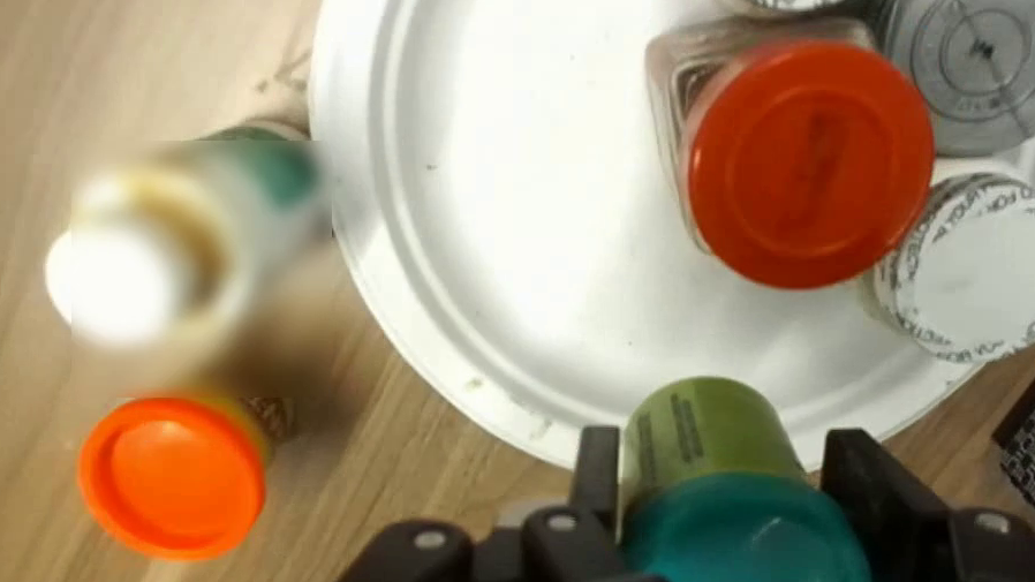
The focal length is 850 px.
1. How wide must the gripper open to fit around the red-capped jar, in meters?
That'd be about 0.043 metres.
2. Compare the depth of the plate and the red-capped jar; which is closer to the camera?
the red-capped jar
3. What's the depth to the green tub, in meters?
Its depth is about 0.146 metres.
